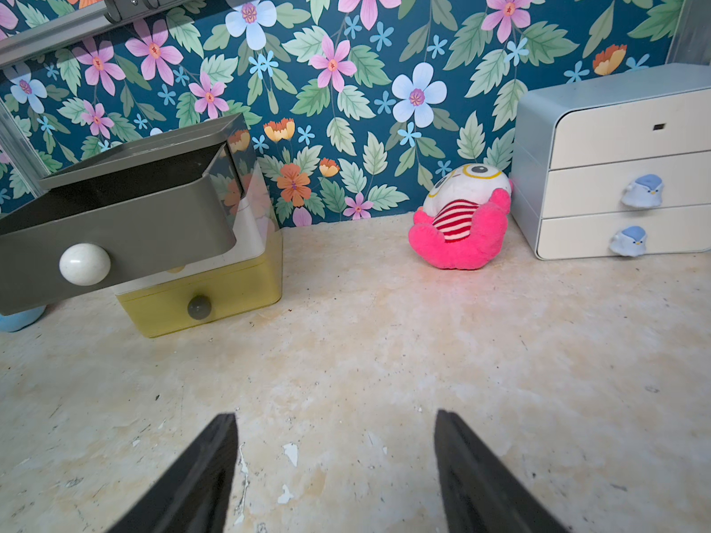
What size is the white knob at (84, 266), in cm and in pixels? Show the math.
Physical span ≈ 2.9 cm
Endpoints: (84, 243), (84, 285)
Span in pixels = 285 - 243 = 42 px
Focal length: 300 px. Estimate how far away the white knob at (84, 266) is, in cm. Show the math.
Distance = focal length * physical span / span in pixels = 300 * 2.9 / 42 = 20.7 cm
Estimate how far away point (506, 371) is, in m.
0.270
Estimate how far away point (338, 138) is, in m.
0.550
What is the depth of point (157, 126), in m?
0.597
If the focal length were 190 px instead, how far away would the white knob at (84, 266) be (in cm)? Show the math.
Distance = focal length * physical span / span in pixels = 190 * 2.9 / 42 = 13.1 cm
